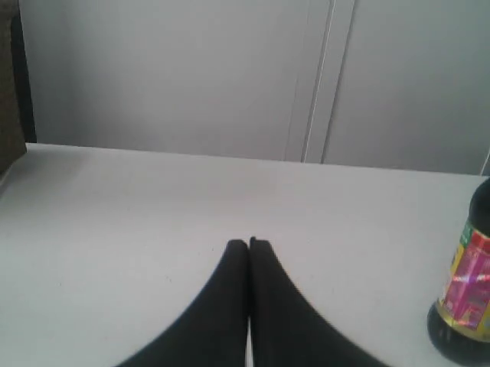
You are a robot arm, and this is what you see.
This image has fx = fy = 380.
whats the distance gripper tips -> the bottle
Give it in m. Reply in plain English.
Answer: The straight-line distance between the gripper tips and the bottle is 0.308 meters.
